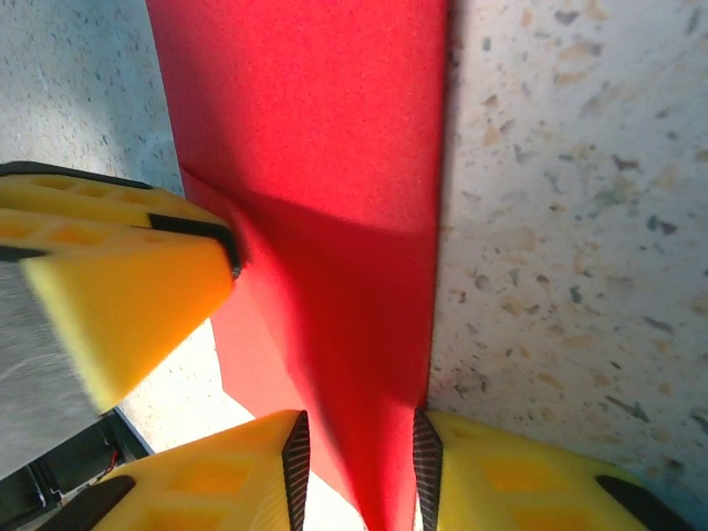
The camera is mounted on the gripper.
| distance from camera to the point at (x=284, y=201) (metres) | 0.098 |
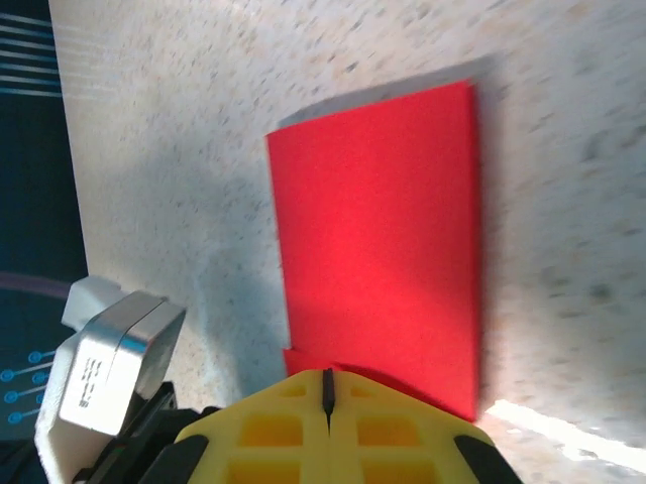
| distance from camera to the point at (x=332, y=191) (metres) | 0.132 |
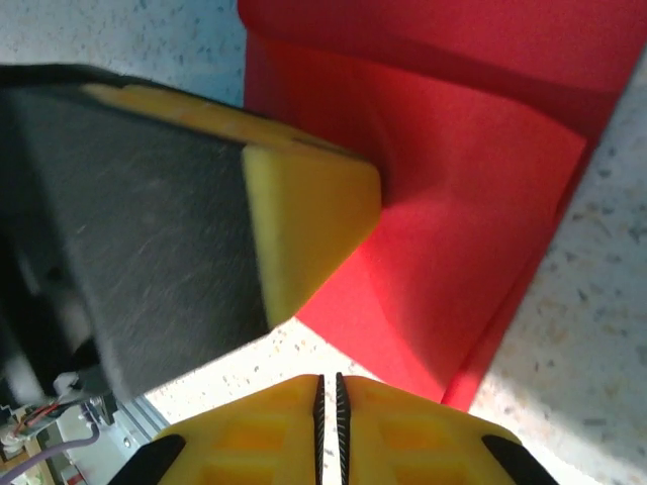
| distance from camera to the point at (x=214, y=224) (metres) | 0.066 |
